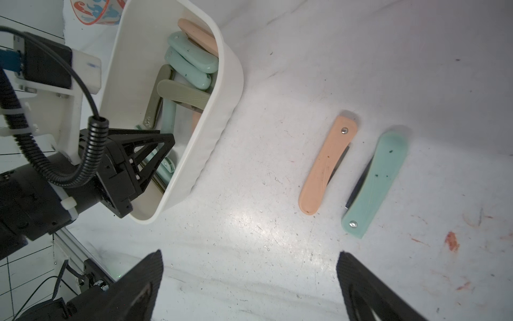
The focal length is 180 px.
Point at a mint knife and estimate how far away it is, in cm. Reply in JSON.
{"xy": [374, 183], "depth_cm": 16.2}
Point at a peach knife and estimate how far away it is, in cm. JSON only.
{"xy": [327, 166], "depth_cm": 17.8}
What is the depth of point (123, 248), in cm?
37.8
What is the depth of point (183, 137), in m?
0.27
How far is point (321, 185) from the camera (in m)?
0.18
